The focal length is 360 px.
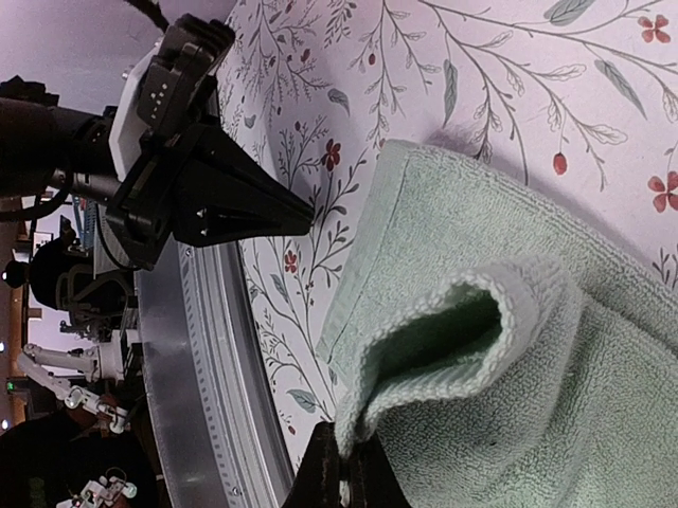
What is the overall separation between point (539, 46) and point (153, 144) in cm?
19.5

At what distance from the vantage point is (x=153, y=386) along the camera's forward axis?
618mm

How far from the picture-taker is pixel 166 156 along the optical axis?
172 millimetres

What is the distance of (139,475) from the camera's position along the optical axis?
790 mm

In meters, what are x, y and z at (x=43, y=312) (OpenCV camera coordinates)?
(-2.446, 0.504, 2.254)

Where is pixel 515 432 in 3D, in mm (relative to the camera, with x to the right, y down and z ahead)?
(55, 57, 95)

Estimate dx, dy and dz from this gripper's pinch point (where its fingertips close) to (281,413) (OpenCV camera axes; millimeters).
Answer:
(-45, 67, 154)

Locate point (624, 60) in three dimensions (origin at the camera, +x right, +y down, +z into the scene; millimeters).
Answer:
(104, -70, 90)

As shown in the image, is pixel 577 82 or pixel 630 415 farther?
pixel 577 82

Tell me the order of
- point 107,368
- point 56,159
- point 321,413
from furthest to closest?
point 107,368
point 321,413
point 56,159

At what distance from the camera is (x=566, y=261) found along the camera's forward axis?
0.346 ft

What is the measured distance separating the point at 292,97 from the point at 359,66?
74 millimetres

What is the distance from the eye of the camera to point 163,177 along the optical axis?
16.6 cm

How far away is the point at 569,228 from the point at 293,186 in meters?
0.183

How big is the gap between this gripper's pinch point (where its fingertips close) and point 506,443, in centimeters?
5.3

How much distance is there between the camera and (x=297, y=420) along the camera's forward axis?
231 mm

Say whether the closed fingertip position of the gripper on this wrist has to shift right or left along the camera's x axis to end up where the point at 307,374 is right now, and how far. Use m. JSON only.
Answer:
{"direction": "left", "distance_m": 0.023}

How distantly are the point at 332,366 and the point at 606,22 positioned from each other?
217 mm

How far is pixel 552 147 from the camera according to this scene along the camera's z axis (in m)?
0.116

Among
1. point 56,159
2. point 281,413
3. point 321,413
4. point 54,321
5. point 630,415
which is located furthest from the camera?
point 54,321

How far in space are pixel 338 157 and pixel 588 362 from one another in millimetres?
170

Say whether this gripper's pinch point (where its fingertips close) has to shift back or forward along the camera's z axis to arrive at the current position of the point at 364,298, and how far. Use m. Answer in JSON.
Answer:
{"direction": "forward", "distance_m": 0.088}

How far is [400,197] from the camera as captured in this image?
156 mm

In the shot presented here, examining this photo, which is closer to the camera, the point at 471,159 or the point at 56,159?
the point at 471,159

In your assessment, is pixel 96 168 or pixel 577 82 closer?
pixel 577 82

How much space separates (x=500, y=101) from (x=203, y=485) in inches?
20.68

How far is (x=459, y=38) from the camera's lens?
0.147m
